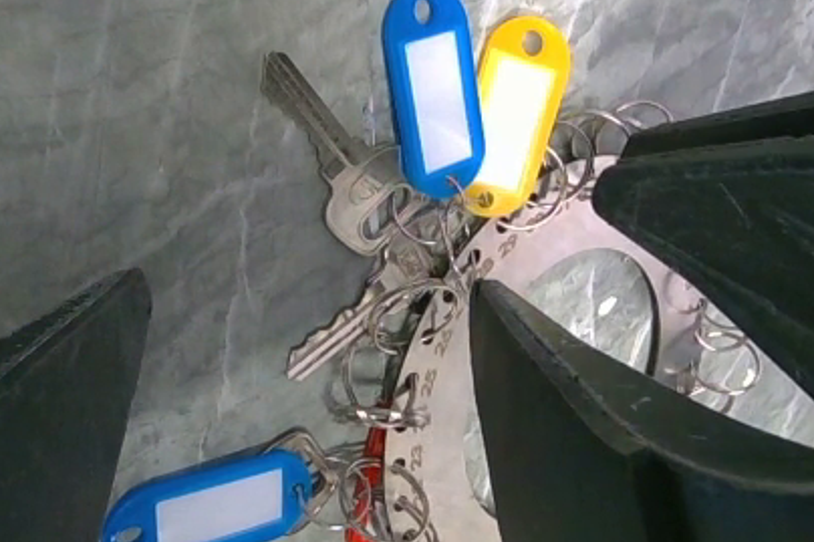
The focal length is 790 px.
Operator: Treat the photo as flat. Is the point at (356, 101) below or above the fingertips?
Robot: Above
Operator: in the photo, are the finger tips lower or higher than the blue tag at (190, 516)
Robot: Higher
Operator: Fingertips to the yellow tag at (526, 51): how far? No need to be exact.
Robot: ~0.08 meters
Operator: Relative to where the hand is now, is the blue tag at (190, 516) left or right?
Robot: Left
